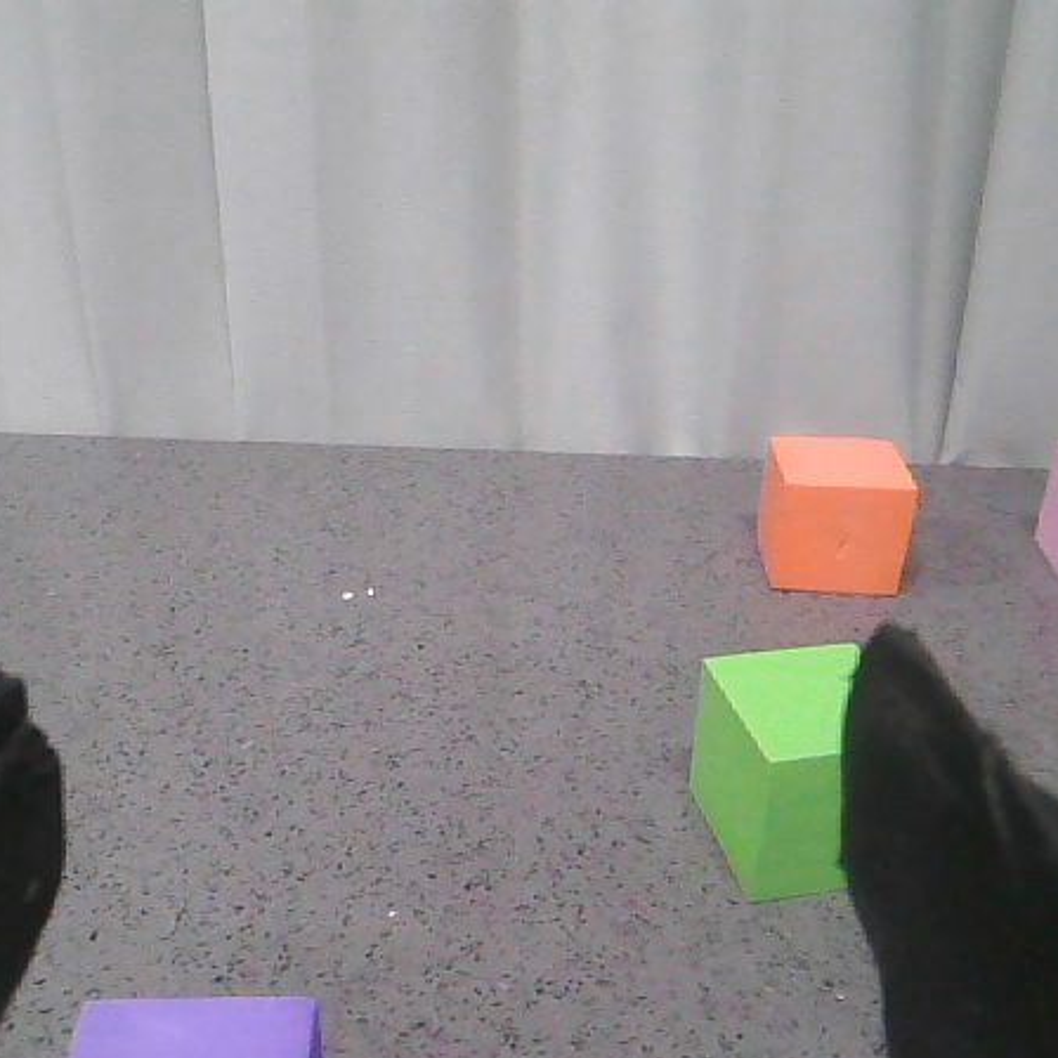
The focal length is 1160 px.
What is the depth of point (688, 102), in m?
0.644
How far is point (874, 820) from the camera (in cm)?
9.4
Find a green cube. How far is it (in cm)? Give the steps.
Position in the image: (768, 792)
Edges: (763, 899), (778, 651)
Size in pixels = √((778 − 763)² + (899 − 651)²) = 248 px
Physical size ≈ 8.7 cm
Depth = focal length × physical size ÷ size in pixels = 1160 × 8.7 ÷ 248 = 40.7 cm
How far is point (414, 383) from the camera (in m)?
0.729
